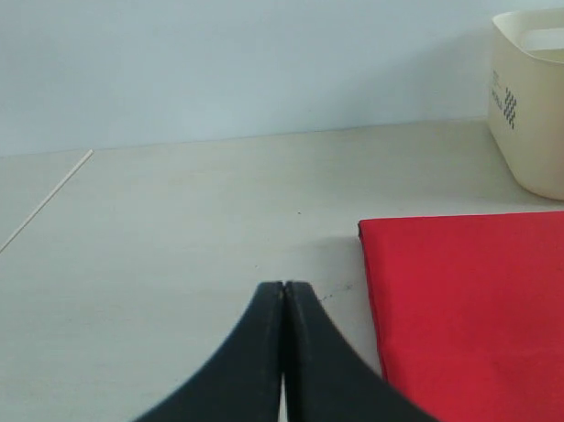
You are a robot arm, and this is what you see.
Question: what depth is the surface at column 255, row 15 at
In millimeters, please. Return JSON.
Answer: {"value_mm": 600}

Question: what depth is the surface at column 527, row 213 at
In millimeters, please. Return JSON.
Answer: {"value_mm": 430}

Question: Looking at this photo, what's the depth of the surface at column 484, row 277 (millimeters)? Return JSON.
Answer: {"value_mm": 373}

